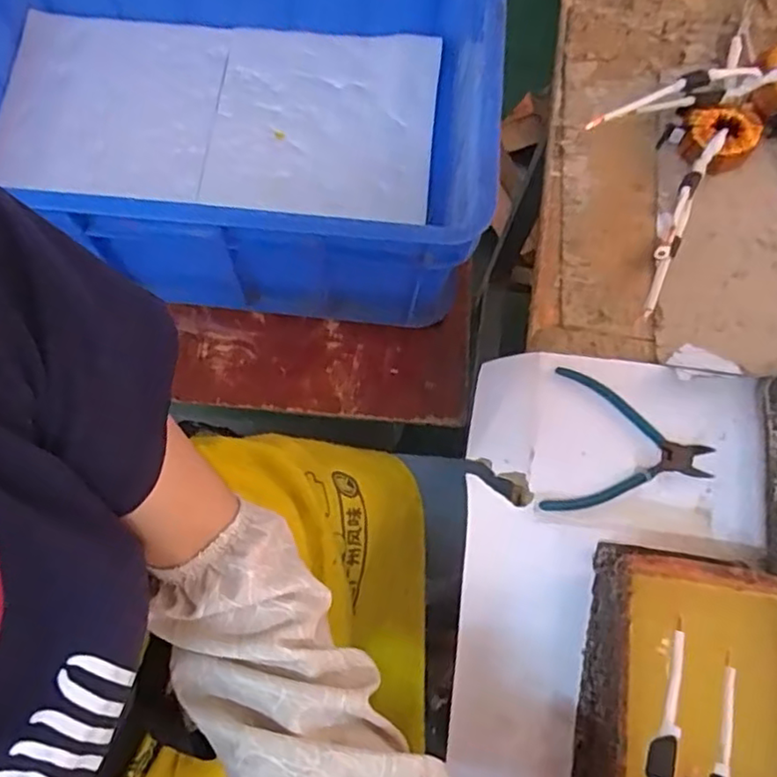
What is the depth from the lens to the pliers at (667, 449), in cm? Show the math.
Edges: (554, 370), (709, 480)
Physical span across the line of sight ≈ 16.3 cm
Apparent span = sqrt((709 - 554)^2 + (480 - 370)^2) = 190 px
Focal length ≈ 630 px
Distance from the camera = focal length * physical span / apparent span = 630 * 16.3 / 190 = 54.0 cm
